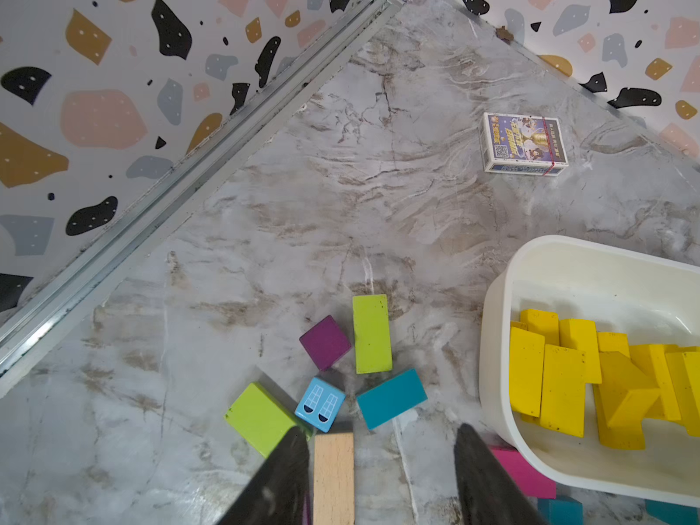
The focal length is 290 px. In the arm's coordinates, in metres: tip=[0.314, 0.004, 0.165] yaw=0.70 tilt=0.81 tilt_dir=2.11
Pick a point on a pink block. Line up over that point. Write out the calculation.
Pink block: at (537, 487)
Going straight down, the gripper lands at: (352, 403)
Gap right in the image ≈ 0.144 m
Gap up in the image ≈ -0.056 m
Image right, in the arm's axes = (cos(yaw), sin(yaw)) = (cos(0.70), sin(0.70)) = (0.765, 0.644)
Image up, in the arm's axes = (-sin(yaw), cos(yaw)) = (-0.644, 0.765)
Move = gap right × image right + gap up × image up = 0.144 × (0.765, 0.644) + (-0.056) × (-0.644, 0.765) = (0.146, 0.050) m
New position = tip + move = (0.314, 0.004) + (0.146, 0.050) = (0.460, 0.054) m
Distance to move = √(0.146² + 0.050²) = 0.154 m
Lined up already (within 0.02 m)? 0.154 ≥ 0.02, so no
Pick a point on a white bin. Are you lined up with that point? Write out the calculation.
White bin: at (657, 299)
Going straight down, the gripper lands at: (352, 403)
Gap right in the image ≈ 0.280 m
Gap up in the image ≈ 0.084 m
Image right, in the arm's axes = (cos(yaw), sin(yaw)) = (cos(0.70), sin(0.70)) = (0.765, 0.644)
Image up, in the arm's axes = (-sin(yaw), cos(yaw)) = (-0.644, 0.765)
Move = gap right × image right + gap up × image up = 0.280 × (0.765, 0.644) + 0.084 × (-0.644, 0.765) = (0.160, 0.245) m
New position = tip + move = (0.314, 0.004) + (0.160, 0.245) = (0.474, 0.249) m
Distance to move = √(0.160² + 0.245²) = 0.293 m
Lined up (within 0.02 m)? 0.293 ≥ 0.02, so no
